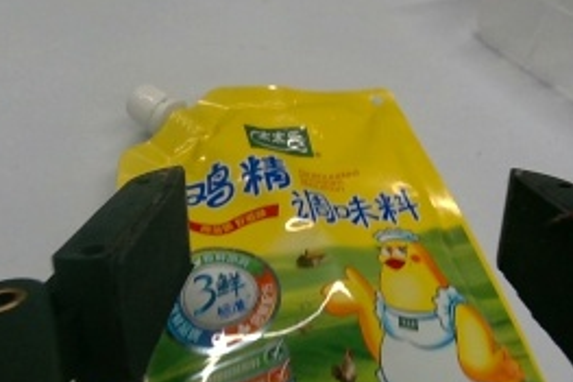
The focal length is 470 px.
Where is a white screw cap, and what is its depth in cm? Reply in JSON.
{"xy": [149, 105], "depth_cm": 23.2}
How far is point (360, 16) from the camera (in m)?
0.367
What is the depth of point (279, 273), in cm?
17.4
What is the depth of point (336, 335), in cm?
15.9
